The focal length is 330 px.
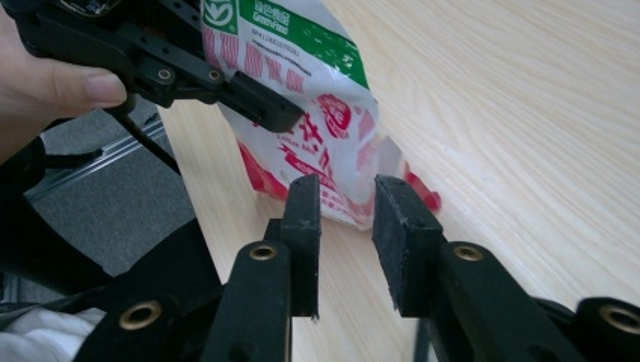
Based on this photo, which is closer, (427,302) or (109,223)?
(427,302)

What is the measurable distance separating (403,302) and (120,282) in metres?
0.412

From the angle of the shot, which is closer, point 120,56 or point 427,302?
point 427,302

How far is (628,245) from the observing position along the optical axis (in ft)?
0.758

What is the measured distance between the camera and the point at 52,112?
169mm

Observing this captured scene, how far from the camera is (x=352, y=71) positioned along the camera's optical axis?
0.436 feet

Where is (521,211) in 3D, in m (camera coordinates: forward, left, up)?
(0.256, -0.159, -0.025)

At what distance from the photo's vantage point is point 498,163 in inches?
10.98

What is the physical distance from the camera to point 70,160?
115.9 cm

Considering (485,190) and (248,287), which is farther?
(485,190)

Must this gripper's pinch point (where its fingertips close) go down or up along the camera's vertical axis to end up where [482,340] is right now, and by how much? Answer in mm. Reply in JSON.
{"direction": "down", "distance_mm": 19}

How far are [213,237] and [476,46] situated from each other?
332mm

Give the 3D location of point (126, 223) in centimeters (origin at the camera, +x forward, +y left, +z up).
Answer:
(105.8, 62.7, -14.0)

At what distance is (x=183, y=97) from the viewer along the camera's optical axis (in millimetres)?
158

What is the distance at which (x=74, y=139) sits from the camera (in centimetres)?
129.2

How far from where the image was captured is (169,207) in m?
1.052

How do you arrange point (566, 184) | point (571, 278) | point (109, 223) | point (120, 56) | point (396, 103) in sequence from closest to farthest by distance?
point (120, 56)
point (571, 278)
point (566, 184)
point (396, 103)
point (109, 223)

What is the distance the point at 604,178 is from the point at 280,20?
0.277 m

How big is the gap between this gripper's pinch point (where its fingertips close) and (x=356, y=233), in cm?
16.9

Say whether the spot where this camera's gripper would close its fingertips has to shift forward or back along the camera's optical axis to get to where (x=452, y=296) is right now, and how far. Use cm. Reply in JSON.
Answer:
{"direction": "back", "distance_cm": 4.8}

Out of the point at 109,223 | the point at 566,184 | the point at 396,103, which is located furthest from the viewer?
the point at 109,223

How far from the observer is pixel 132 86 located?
151 millimetres

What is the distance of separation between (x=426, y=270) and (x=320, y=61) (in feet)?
0.311

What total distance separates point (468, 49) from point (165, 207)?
39.05 inches

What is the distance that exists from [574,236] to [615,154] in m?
0.083

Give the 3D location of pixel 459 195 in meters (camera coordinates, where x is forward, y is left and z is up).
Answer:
(0.273, -0.117, -0.012)

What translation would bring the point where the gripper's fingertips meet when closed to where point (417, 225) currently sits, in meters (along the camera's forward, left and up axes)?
(-0.037, -0.014, -0.004)
